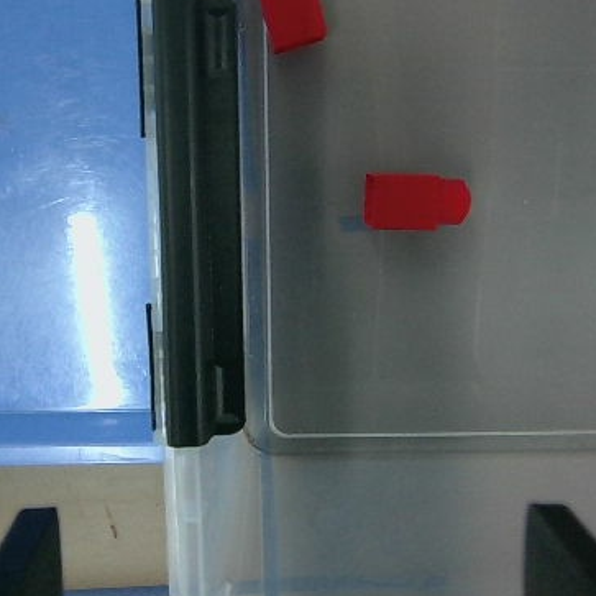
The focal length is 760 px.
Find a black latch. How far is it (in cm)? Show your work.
Location: (189, 68)
Opposite edges: (160, 218), (240, 216)
Size in pixels = sqrt((240 - 160)^2 + (218 - 216)^2) = 80 px
Physical size ≈ 3.2 cm
Distance = focal length * physical size / size in pixels = 760 * 3.2 / 80 = 30.4 cm
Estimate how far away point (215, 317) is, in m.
0.306
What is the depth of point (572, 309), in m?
0.471
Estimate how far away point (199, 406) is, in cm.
30.6
